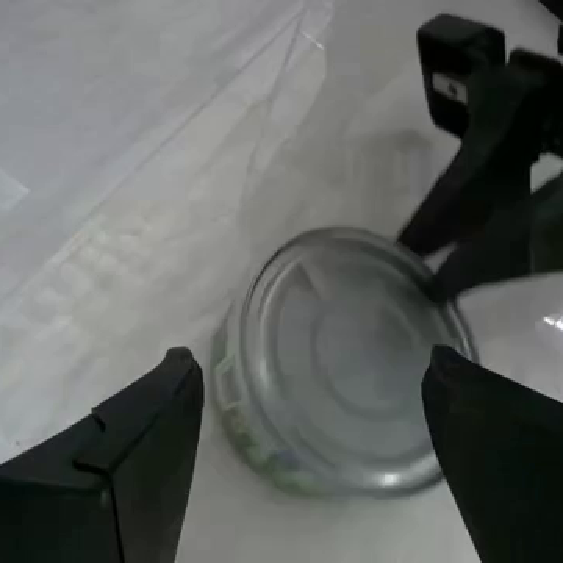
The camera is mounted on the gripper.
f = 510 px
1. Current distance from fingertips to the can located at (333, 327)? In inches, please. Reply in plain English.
The fingertips are 1.8 inches from the can located at (333, 327).
